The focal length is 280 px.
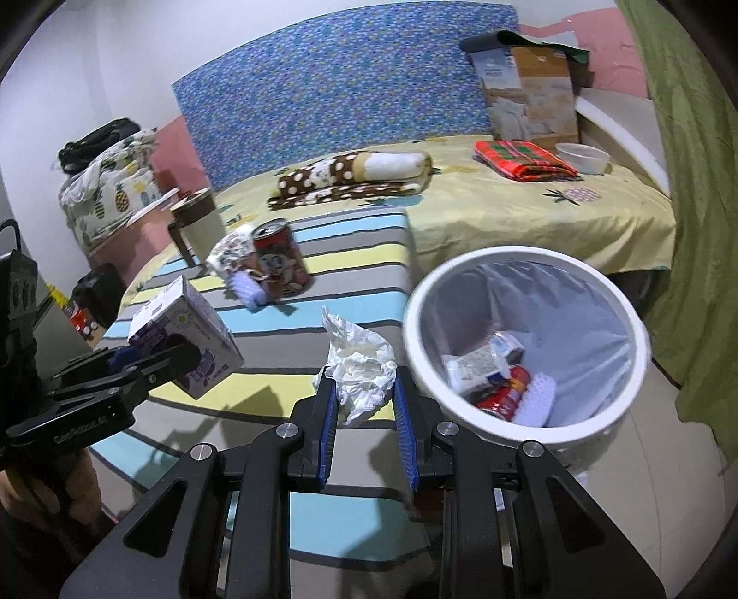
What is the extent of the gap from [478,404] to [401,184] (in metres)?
0.632

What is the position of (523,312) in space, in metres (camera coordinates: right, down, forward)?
(0.215, 0.008, 0.330)

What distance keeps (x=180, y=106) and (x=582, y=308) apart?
1968mm

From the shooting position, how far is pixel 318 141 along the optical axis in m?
1.311

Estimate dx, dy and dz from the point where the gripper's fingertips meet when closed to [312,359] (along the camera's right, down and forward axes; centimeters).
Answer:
(-4.5, 1.2, 12.6)

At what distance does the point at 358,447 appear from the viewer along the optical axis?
0.181m

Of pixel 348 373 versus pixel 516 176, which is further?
pixel 516 176

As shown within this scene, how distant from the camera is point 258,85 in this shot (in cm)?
108.9

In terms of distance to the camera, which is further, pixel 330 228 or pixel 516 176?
pixel 516 176

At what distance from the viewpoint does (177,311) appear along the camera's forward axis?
0.144m

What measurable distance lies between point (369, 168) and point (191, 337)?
715 millimetres

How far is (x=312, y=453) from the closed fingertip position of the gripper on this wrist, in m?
0.059

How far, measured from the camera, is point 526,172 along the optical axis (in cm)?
64.6

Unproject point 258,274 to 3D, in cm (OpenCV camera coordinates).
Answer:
(-14.1, -4.4, 37.6)

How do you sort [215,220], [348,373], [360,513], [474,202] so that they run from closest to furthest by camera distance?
1. [348,373]
2. [360,513]
3. [215,220]
4. [474,202]

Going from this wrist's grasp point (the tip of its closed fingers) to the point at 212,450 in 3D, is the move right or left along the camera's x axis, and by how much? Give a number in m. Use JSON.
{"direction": "left", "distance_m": 0.043}

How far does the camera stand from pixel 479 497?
0.050 meters

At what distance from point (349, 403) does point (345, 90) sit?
151.1cm

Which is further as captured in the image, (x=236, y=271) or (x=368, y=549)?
(x=236, y=271)

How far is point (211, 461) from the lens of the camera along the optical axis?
61mm

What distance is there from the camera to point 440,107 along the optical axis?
3.760 ft

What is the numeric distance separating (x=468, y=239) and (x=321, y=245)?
328mm

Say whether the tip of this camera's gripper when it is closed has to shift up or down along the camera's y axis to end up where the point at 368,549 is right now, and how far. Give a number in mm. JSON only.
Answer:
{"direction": "down", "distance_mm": 109}

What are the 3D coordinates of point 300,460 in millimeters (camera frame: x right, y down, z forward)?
(-17, 43, 70)

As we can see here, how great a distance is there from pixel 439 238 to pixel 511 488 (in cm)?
57.0

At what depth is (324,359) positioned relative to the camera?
25.2 cm

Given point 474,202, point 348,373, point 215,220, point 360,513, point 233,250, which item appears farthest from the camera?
point 474,202
